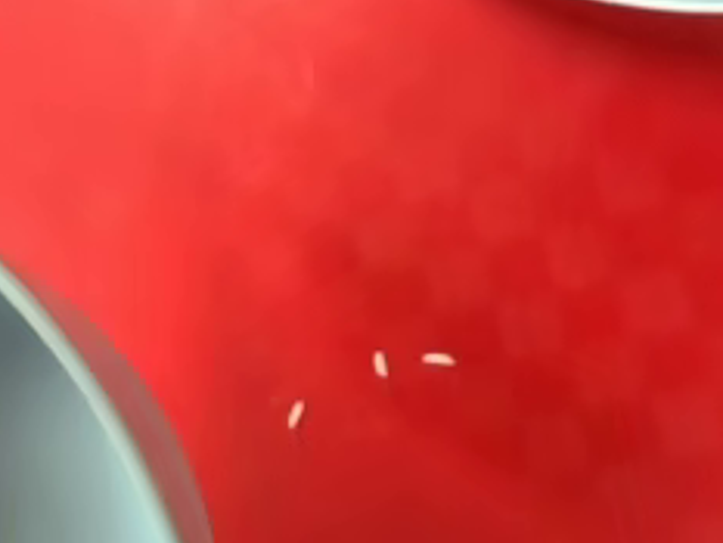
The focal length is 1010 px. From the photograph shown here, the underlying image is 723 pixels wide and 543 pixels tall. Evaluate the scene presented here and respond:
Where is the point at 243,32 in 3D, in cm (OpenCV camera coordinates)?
(-2.7, -5.3, 22.5)

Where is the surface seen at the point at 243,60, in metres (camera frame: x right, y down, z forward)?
(-0.027, -0.047, 0.226)

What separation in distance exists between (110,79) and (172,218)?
3.6cm

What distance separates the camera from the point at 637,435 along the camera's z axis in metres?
0.213

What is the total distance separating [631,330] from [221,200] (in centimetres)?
9.2

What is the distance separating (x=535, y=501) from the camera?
0.718ft

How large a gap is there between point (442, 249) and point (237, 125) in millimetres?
54

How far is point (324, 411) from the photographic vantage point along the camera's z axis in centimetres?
22.8

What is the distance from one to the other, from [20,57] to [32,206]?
36 mm

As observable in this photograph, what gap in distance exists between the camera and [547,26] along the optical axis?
21.1 centimetres

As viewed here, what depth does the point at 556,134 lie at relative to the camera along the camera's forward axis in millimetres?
212

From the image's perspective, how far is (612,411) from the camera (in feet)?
0.702

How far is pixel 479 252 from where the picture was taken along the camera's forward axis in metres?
0.217

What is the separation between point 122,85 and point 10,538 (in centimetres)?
12.9

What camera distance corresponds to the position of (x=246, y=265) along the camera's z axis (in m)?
0.229

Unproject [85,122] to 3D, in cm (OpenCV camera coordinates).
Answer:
(-6.7, -3.6, 23.6)

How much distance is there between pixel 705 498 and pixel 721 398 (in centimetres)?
2.0

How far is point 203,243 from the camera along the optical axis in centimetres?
23.1
